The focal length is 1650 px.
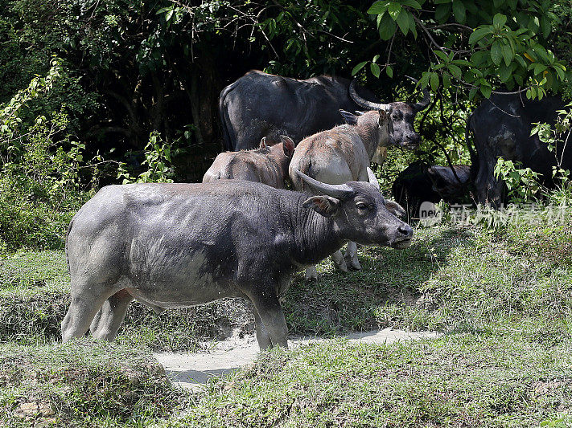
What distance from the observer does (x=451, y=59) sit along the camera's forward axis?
18.7m

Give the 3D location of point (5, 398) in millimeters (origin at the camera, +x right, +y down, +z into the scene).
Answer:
(-1744, 1149, 10240)

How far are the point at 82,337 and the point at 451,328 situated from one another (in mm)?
4312

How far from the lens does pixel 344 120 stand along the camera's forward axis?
71.0 feet

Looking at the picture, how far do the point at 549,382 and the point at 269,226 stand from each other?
2.83m

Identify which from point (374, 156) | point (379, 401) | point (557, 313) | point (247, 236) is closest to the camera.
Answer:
point (379, 401)

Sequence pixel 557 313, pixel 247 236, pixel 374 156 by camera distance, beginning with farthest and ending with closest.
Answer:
pixel 374 156 → pixel 557 313 → pixel 247 236

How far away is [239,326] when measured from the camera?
16091 millimetres

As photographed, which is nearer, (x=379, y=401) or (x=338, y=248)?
(x=379, y=401)

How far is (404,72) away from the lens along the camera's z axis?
903 inches

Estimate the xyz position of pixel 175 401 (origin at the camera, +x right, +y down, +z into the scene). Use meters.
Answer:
(-0.73, 1.25, 10.96)

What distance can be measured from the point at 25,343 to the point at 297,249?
3.50 m

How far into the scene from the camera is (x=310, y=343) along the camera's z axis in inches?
480

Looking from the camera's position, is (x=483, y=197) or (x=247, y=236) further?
(x=483, y=197)

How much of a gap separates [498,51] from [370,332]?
352 cm

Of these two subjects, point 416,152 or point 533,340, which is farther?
point 416,152

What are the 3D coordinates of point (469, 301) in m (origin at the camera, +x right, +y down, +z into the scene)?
(1.79, 0.85, 16.09)

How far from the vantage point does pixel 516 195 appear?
2119 centimetres

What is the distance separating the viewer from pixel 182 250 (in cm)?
1213

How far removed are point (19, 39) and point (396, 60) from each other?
213 inches

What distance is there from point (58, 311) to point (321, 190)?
13.1 feet

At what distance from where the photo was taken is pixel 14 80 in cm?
2413

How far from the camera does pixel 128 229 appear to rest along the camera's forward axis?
12.2 meters
